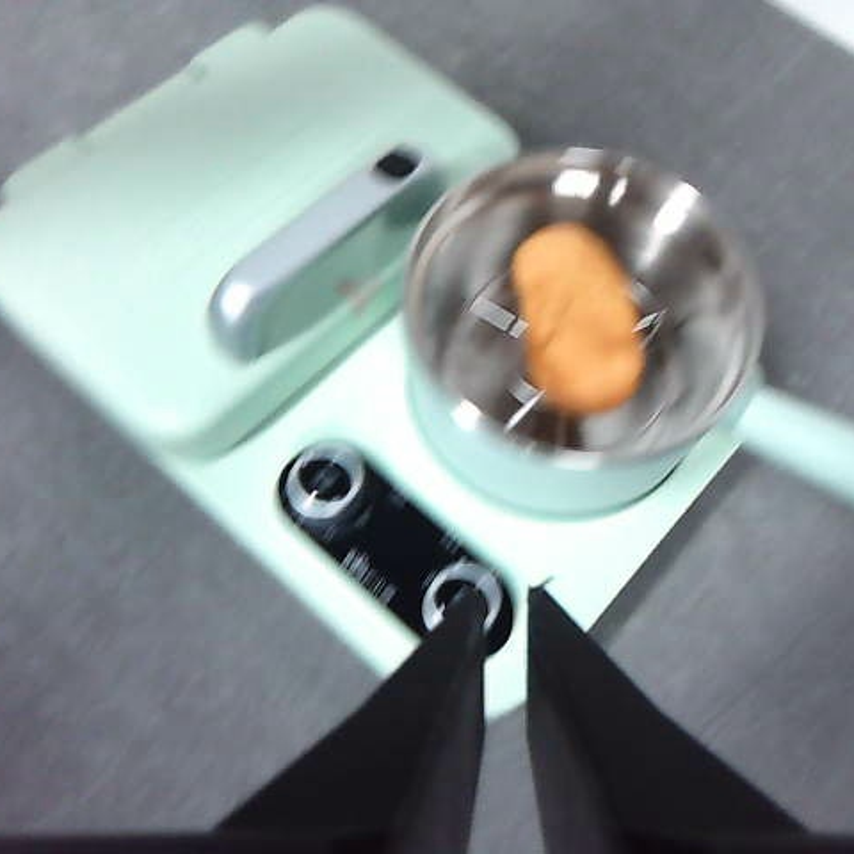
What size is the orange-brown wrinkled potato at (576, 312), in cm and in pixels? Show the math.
Real size: about 9.1 cm
Edges: (560, 223), (595, 413)
Size in the image = sqrt((595 - 560)^2 + (413 - 223)^2) = 193 px
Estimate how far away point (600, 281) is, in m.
0.352
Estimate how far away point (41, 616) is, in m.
0.408
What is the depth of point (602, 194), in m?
0.376
